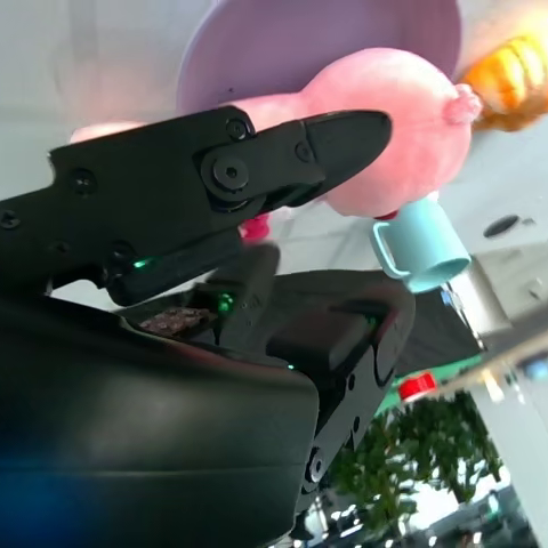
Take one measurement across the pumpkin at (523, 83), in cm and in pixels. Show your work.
Physical span ≈ 6.2 cm
Endpoints: (502, 44), (541, 115)
Apparent span = √((541 - 502)² + (115 - 44)²) = 81 px
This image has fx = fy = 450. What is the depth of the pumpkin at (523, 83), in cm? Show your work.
Depth = focal length × physical span / apparent span = 450 × 6.2 / 81 = 34.4 cm
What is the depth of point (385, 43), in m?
0.311
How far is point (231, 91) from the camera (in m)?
0.302
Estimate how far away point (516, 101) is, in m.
0.331
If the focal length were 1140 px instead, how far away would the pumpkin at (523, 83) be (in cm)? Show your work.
Depth = focal length × physical span / apparent span = 1140 × 6.2 / 81 = 87.3 cm
